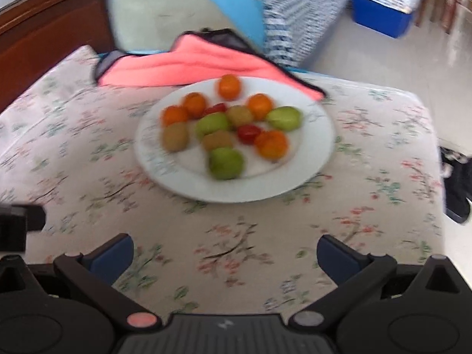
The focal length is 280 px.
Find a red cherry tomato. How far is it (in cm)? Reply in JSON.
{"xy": [221, 107], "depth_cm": 30.7}
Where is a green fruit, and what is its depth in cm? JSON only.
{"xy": [227, 164], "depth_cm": 23.9}
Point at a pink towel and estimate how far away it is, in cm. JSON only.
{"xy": [193, 61], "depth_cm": 38.3}
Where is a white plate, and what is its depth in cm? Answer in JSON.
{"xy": [181, 172], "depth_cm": 25.7}
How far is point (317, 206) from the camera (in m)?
0.238
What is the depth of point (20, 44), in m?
0.335
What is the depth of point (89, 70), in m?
0.445
